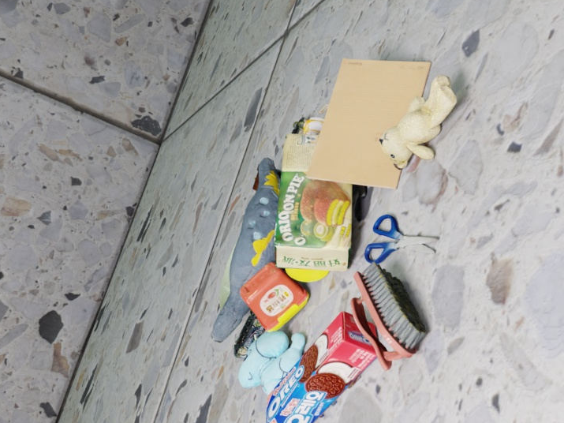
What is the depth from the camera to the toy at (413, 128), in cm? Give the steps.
Opposite edges: (454, 92), (392, 163)
True span across the view: about 12.9 cm
Apparent span = sqrt((454 - 392)^2 + (163 - 92)^2) = 94 px
Focal length: about 720 px
Depth = focal length * true span / apparent span = 720 * 12.9 / 94 = 98.8 cm
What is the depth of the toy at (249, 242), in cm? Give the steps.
Opposite edges: (273, 161), (220, 342)
True span across the view: about 32.9 cm
Apparent span = sqrt((273 - 220)^2 + (342 - 161)^2) = 189 px
Depth = focal length * true span / apparent span = 720 * 32.9 / 189 = 125.3 cm
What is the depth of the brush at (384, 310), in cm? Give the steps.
Opposite edges: (362, 271), (409, 357)
True span across the view: about 11.9 cm
Apparent span = sqrt((409 - 362)^2 + (357 - 271)^2) = 98 px
Depth = focal length * true span / apparent span = 720 * 11.9 / 98 = 87.4 cm
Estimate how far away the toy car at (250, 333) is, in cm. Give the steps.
Opposite edges: (258, 320), (235, 356)
True span across the view: about 7.7 cm
Apparent span = sqrt((258 - 235)^2 + (356 - 320)^2) = 43 px
Depth = focal length * true span / apparent span = 720 * 7.7 / 43 = 128.9 cm
